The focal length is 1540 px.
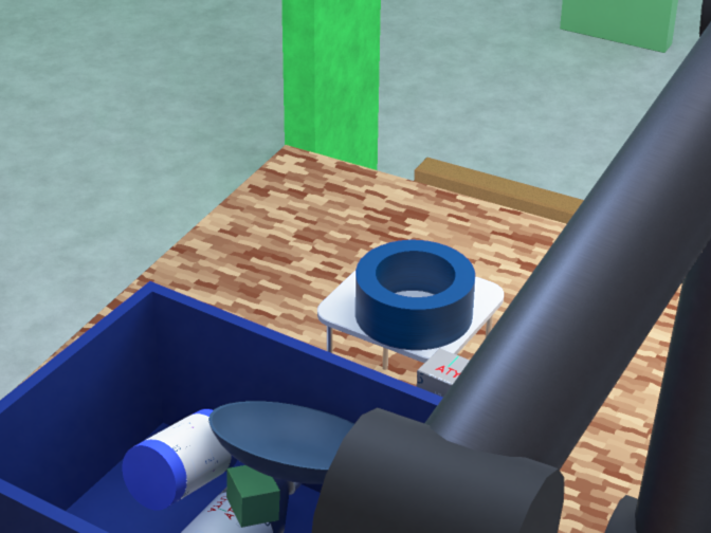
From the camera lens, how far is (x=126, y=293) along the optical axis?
5.778 ft

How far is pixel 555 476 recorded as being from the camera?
759 millimetres

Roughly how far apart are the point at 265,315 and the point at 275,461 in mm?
479

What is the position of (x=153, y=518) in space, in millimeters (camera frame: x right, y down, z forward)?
(-192, 240, 1460)

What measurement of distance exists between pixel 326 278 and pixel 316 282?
1.4 cm

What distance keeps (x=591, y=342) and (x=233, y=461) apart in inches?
24.95

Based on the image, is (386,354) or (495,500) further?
(386,354)

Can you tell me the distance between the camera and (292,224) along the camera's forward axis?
1.88 metres

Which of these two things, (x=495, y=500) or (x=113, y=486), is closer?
(x=495, y=500)

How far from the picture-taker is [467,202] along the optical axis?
192.5cm

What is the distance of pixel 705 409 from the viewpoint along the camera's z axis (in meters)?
1.05

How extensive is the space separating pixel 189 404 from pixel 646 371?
19.43 inches

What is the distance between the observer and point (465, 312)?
1.45 m

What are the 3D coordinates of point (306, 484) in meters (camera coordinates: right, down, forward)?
(-0.048, 0.213, 1.497)

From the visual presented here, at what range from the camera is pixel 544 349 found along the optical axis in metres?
0.79

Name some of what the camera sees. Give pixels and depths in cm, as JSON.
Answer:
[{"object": "bottle", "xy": [175, 462], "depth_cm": 130.2}, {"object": "bowl", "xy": [280, 438], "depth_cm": 138.9}, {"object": "block", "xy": [252, 496], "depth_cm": 133.8}]

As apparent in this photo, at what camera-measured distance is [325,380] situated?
4.613ft

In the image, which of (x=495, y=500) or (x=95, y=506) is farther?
(x=95, y=506)
